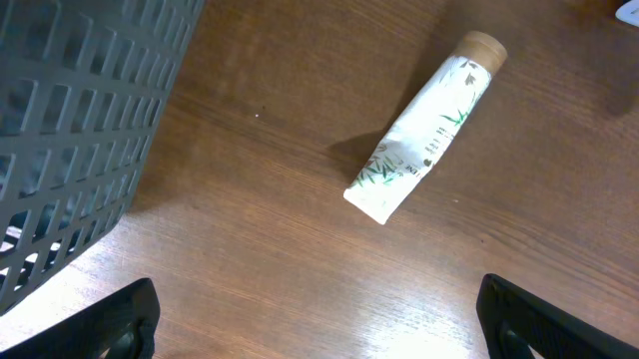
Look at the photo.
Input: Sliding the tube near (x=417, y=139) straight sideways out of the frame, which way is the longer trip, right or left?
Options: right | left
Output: left
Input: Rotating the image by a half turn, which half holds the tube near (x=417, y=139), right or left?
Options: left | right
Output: left
